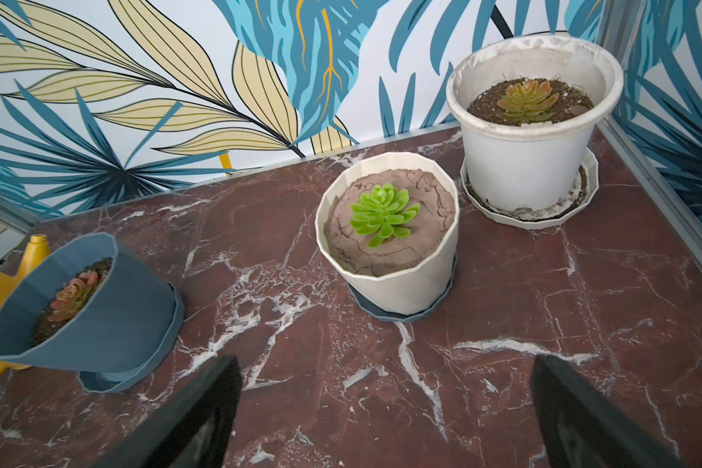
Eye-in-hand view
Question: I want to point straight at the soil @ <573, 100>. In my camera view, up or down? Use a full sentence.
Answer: As shown by the wrist cam, the gripper reaches the soil @ <573, 100> in aim by moving up.

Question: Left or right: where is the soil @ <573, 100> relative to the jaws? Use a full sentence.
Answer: To center on the soil @ <573, 100>, the arm must translate right.

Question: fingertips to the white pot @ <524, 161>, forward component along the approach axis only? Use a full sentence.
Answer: Ignoring sideways offset, the white pot @ <524, 161> is ahead of the fingertips along the tool axis by 23.9 cm.

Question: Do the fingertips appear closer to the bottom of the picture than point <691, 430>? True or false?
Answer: False.

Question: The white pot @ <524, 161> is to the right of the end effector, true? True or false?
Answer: true

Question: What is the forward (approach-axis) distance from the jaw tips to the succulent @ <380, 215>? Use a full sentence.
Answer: Counting only the direction the gripper points, the succulent @ <380, 215> is ahead of the jaw tips by 19.1 cm.

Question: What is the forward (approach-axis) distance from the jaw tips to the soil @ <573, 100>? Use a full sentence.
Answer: The forward offset of the soil @ <573, 100> from the gripper's fingertips along the gripper's axis is 29.6 cm.

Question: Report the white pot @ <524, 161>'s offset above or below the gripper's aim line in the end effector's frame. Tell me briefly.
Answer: Go 2.6 cm down.

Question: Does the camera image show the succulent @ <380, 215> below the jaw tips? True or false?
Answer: False.

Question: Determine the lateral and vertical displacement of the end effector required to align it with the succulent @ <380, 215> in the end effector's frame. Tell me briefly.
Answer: You'd move 0.5 cm left and 5.9 cm down.

